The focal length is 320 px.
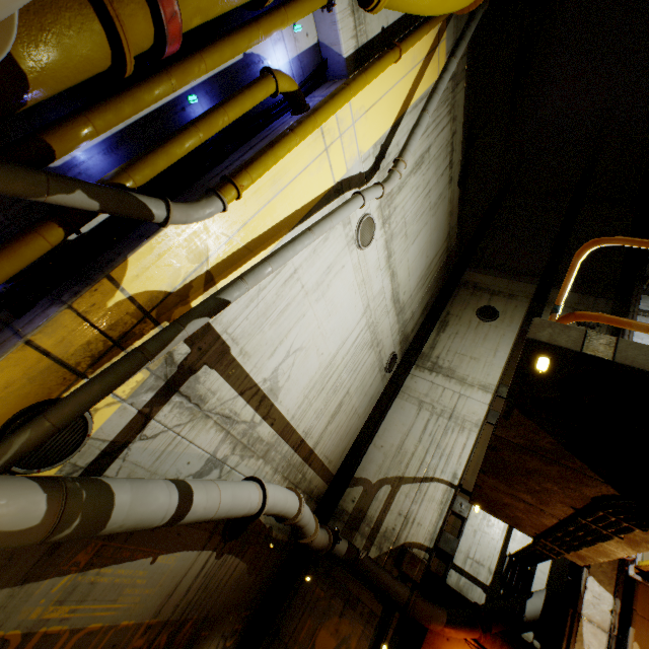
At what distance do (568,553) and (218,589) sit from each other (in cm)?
691

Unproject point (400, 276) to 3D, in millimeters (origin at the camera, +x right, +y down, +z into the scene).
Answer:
(2352, -1499, 10102)

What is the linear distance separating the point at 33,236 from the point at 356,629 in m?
10.7

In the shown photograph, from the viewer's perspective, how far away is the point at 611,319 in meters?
2.55

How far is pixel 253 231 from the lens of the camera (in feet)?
16.1

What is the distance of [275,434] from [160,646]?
13.9 feet

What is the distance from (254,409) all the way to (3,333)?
3811mm

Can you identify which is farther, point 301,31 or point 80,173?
point 301,31

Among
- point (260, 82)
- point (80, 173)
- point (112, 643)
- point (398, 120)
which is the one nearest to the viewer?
point (80, 173)

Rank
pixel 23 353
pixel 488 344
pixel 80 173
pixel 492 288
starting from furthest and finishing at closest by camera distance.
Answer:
1. pixel 492 288
2. pixel 488 344
3. pixel 80 173
4. pixel 23 353

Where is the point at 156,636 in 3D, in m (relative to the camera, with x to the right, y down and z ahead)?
(-3.03, 5.63, 5.86)

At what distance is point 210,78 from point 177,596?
8503 mm

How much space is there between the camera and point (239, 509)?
182 inches

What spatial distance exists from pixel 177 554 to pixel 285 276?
17.1ft

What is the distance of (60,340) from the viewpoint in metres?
3.31

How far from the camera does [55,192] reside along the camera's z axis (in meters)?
2.62

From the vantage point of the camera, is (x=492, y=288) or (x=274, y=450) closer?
(x=274, y=450)

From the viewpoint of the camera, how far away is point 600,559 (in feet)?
16.8

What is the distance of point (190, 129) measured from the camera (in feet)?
12.4

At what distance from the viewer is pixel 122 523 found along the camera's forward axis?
3.11 meters

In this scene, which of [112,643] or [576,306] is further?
[576,306]

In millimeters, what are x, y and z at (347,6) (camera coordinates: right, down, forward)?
(358, -4983, 5086)

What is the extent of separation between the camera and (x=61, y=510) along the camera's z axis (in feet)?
8.63
